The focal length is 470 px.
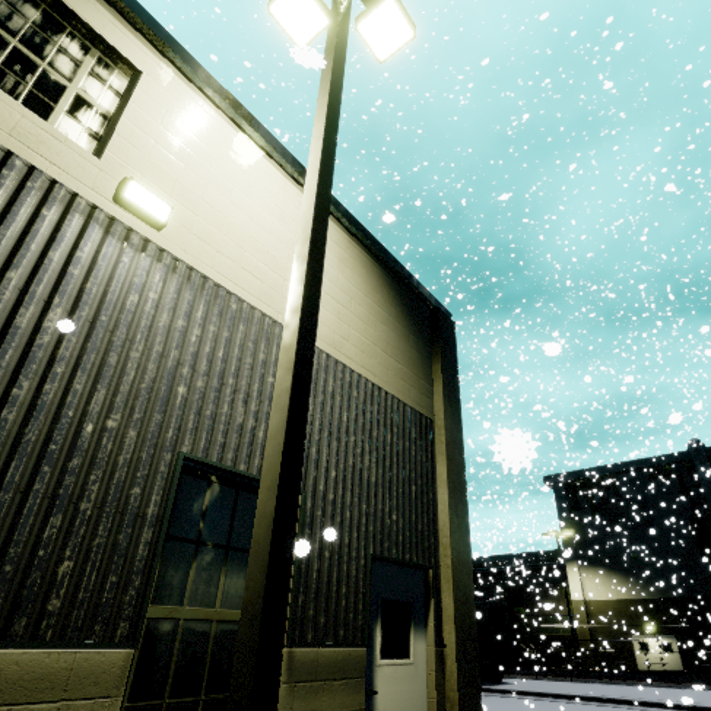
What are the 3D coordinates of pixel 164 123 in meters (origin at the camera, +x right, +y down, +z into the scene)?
(-2.10, -2.56, 5.51)

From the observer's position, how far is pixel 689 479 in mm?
35294

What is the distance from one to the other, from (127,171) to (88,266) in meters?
1.23

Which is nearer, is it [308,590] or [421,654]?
[308,590]

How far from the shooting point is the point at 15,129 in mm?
4186

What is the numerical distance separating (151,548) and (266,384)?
2.08 m

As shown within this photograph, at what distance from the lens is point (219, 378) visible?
4929 millimetres

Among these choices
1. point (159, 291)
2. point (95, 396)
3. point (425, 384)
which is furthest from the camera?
point (425, 384)

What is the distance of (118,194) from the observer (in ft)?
15.1

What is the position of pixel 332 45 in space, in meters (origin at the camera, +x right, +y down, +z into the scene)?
(-0.23, -3.39, 5.37)

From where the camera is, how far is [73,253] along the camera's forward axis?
4203mm

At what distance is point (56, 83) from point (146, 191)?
1.29 m

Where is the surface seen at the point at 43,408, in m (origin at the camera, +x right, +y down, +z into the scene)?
(-2.29, 0.40, 3.62)

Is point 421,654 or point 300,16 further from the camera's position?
point 300,16

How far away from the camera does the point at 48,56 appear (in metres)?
4.84

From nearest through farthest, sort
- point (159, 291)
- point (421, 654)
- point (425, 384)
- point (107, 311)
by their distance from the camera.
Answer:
1. point (107, 311)
2. point (159, 291)
3. point (421, 654)
4. point (425, 384)

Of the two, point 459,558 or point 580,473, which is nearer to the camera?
point 459,558

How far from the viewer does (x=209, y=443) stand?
4586 millimetres

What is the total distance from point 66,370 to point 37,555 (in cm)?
136

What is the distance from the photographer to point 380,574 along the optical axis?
19.8 ft

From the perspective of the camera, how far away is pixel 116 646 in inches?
133

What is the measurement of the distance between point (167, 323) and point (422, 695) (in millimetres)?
5645

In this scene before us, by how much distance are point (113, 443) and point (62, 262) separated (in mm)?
1560
